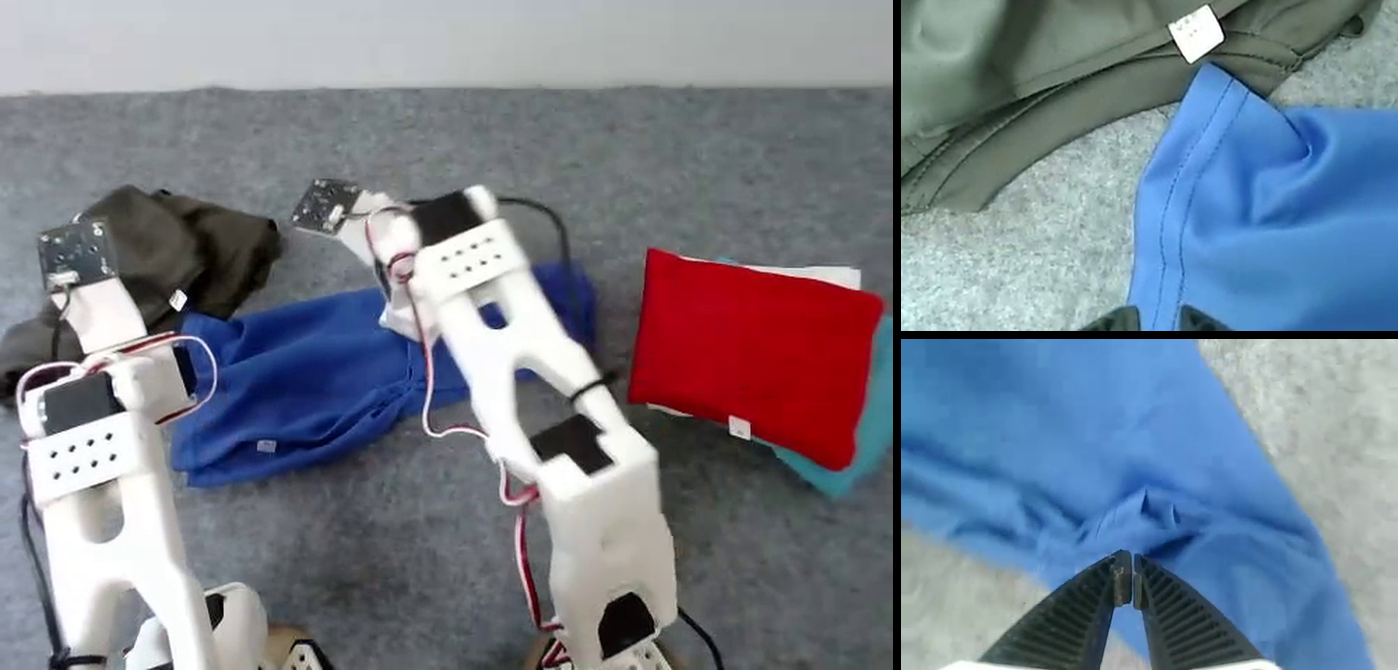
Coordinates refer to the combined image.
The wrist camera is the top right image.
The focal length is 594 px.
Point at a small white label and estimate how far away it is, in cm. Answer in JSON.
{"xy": [1194, 32], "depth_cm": 17.5}
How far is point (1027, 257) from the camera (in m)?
0.198
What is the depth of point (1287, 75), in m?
0.201
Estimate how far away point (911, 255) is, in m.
0.199
